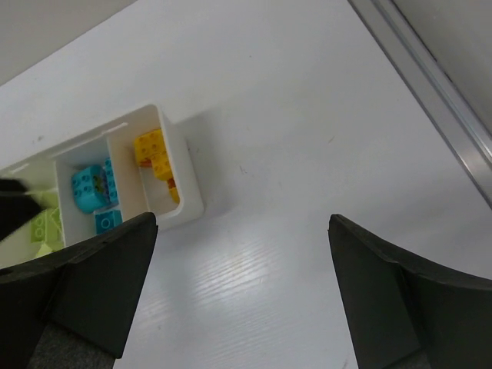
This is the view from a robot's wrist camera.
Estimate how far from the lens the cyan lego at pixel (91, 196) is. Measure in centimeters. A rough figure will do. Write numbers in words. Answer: forty centimetres
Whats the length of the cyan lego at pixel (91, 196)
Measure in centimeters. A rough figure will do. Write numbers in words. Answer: six centimetres
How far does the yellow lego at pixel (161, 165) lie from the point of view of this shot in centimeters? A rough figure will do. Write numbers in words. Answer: thirty-eight centimetres
